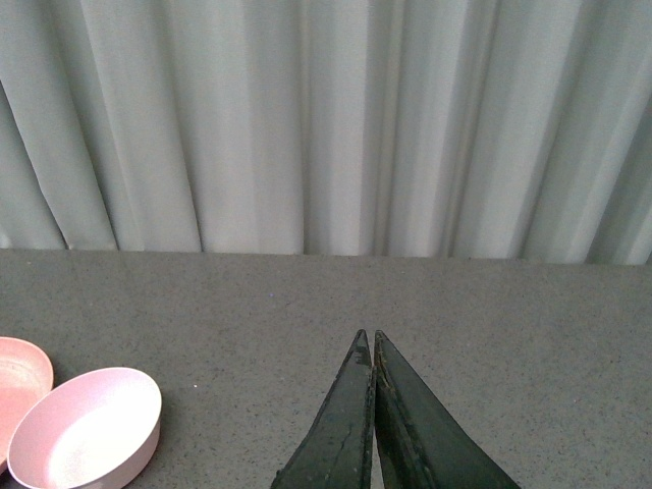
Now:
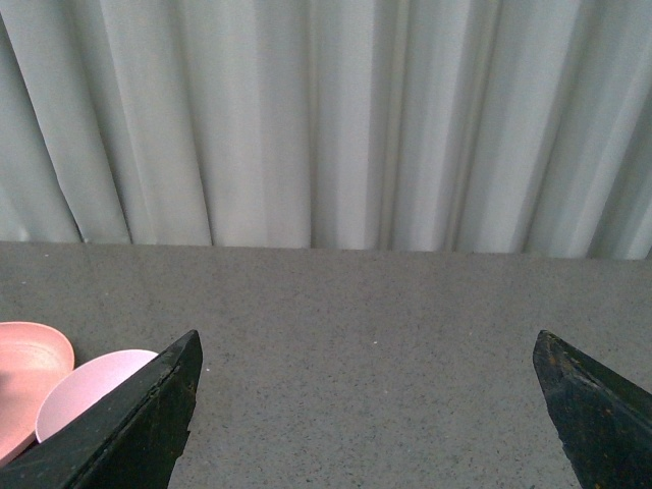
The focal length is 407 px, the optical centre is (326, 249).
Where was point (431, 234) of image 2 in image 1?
[427, 239]
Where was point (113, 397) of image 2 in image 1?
on the gripper
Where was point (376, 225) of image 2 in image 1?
[371, 230]
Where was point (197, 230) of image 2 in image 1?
[186, 236]
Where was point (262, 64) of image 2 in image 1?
[251, 65]
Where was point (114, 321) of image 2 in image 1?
[98, 333]
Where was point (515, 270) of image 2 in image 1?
[514, 276]
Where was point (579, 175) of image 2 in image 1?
[578, 179]
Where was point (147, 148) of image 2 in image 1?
[132, 151]
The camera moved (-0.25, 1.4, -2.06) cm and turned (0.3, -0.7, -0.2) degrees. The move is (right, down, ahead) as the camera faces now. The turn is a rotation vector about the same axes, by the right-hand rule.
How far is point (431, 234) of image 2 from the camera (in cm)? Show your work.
Match in image 1: (427, 239)
Lens distortion: small
With the camera's turn undone = (427, 239) rotated by (-0.3, 0.7, 0.2) degrees = (432, 241)
Disparity in y = 241 − 234 = 7 px, too small to triangulate
Estimated depth ≈ 71.2 cm
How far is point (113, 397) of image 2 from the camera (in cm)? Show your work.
Match in image 1: it moves with the camera, so can't triangulate
Estimated depth ≈ 7.4 cm
